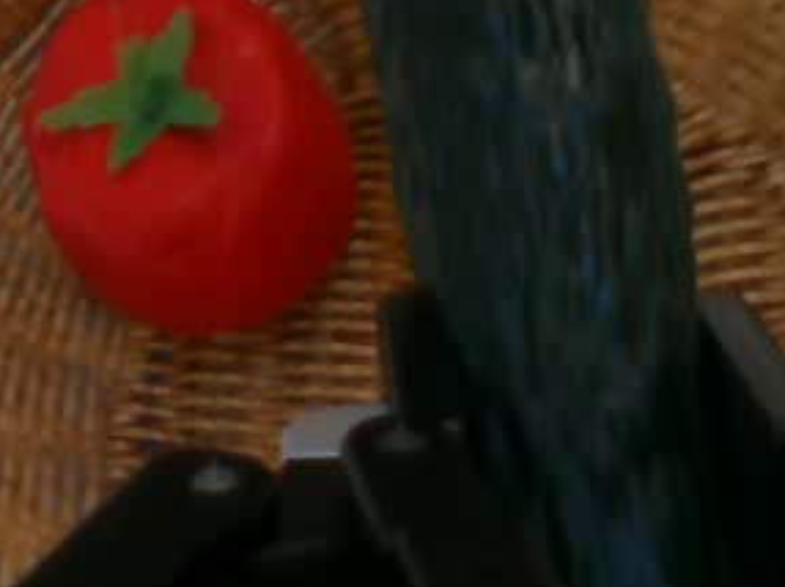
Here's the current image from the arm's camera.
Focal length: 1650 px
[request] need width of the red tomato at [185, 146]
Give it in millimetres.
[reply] roughly 69mm
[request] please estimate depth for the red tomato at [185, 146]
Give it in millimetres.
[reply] roughly 343mm
